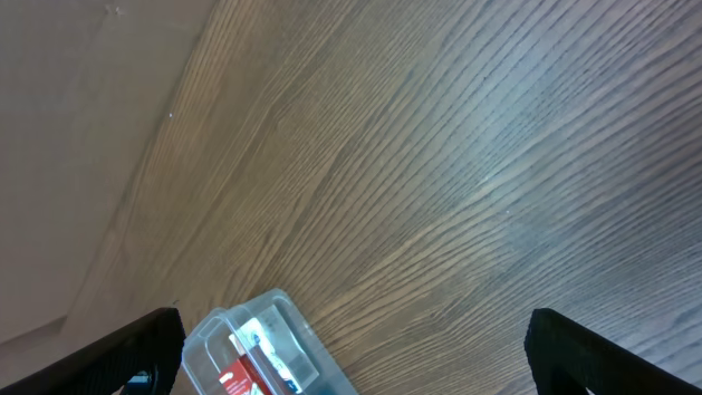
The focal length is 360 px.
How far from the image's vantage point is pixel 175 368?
3.70 inches

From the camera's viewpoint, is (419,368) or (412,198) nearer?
(412,198)

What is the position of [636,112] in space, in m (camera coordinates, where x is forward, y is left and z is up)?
(0.260, -0.207, 0.062)

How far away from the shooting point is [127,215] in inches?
25.52

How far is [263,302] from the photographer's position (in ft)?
1.433

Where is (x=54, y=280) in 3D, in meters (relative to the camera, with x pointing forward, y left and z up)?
(0.729, 0.605, -0.170)

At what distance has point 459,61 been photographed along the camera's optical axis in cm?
31.5

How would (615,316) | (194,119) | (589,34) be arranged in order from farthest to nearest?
(194,119) → (615,316) → (589,34)

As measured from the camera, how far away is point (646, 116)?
258 millimetres

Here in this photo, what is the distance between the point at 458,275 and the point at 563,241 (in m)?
0.097

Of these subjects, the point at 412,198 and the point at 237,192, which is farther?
the point at 237,192

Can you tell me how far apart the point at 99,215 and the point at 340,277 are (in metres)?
0.504

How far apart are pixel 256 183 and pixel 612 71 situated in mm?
382

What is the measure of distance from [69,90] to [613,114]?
561 mm

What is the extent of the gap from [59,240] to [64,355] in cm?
49.2

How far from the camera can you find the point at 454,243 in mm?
348

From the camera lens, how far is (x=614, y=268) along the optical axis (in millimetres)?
285

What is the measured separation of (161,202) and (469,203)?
19.18 inches

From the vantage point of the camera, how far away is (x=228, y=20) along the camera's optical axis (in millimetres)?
442

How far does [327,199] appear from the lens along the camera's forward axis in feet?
1.361

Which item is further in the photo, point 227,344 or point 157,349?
point 227,344

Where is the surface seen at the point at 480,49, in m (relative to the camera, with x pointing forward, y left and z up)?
(0.305, -0.110, 0.125)

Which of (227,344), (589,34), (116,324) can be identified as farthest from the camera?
(116,324)
